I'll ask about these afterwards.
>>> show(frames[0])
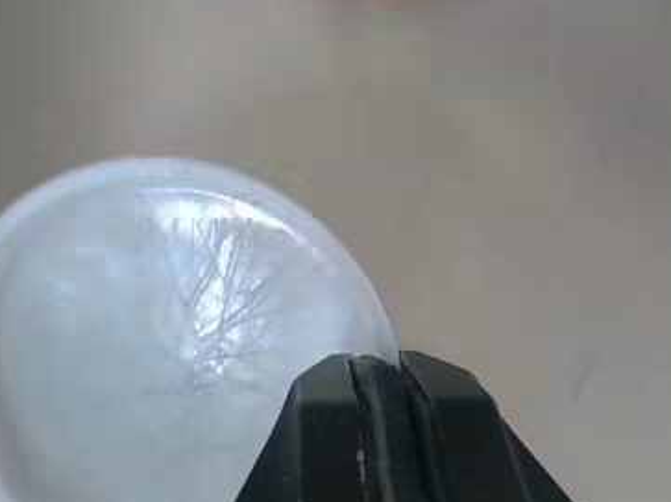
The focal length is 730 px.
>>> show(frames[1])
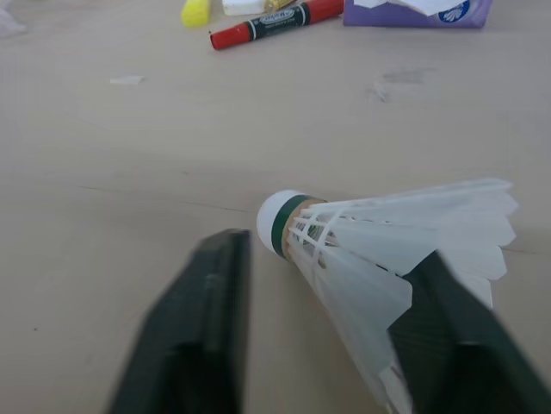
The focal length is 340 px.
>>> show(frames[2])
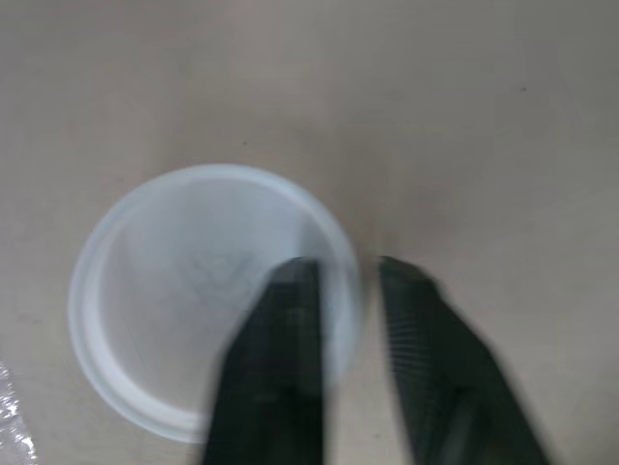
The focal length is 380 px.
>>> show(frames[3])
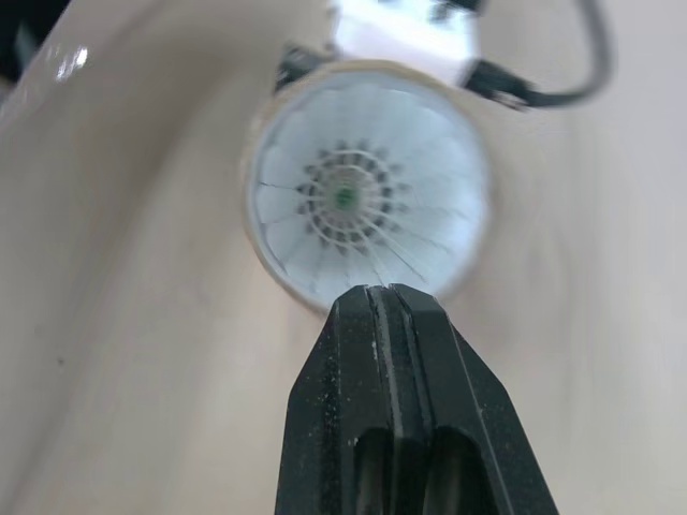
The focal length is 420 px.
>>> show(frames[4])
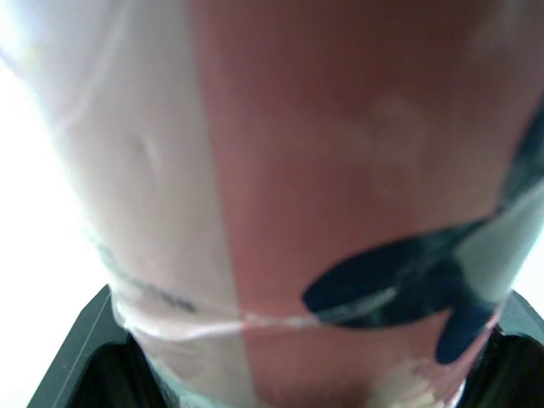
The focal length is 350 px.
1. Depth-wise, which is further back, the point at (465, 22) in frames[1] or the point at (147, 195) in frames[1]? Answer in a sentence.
The point at (465, 22) in frames[1] is the more distant one.
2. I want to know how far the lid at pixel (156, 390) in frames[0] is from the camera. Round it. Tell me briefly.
Roughly 10 cm from the viewpoint.
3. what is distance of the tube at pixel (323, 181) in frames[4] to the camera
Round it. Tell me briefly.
4 cm or so.
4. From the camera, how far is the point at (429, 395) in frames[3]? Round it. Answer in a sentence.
The camera is 6 cm from the point at (429, 395) in frames[3].
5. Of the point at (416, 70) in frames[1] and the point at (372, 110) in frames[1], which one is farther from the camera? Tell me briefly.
The point at (416, 70) in frames[1] is more distant.
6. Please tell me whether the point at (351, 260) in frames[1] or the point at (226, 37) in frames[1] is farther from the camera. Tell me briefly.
the point at (226, 37) in frames[1]
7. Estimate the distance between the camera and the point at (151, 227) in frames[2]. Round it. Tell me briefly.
The depth is 9 cm.
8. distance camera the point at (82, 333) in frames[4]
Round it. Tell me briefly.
6 cm from the camera.
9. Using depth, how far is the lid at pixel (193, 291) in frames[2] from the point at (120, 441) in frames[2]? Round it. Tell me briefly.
The distance is about 4 cm.
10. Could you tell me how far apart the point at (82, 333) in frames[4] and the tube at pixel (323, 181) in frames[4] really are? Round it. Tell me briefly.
It comes to 5 cm.
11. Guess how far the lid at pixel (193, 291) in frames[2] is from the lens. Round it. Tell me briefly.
About 10 cm.
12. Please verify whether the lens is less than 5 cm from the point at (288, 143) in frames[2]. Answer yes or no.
no
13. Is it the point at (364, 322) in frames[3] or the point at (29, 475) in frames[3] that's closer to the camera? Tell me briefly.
The point at (364, 322) in frames[3] is nearer.
